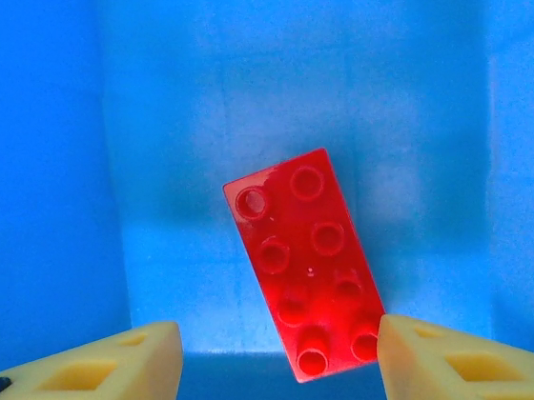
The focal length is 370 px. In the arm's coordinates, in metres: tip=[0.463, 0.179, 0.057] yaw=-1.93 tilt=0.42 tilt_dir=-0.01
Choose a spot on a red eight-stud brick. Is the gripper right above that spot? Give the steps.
Red eight-stud brick: at (307, 262)
Where the gripper would land: (285, 318)
Offset right in the image: about 0.006 m
Offset up in the image: about 0.015 m
Image right, in the arm's axes = (cos(yaw), sin(yaw)) = (cos(-1.93), sin(-1.93)) = (-0.352, -0.936)
Image up, in the arm's axes = (-sin(yaw), cos(yaw)) = (0.936, -0.352)
Move = offset right * image right + offset up * image up = 0.006 * (-0.352, -0.936) + 0.015 * (0.936, -0.352) = (0.012, -0.011) m
New position = tip + move = (0.463, 0.179) + (0.012, -0.011) = (0.475, 0.168) m
Distance to move = sqrt(0.012^2 + (-0.011)^2) = 0.016 m
Lined up (within 0.02 m)? 0.016 < 0.02, so yes
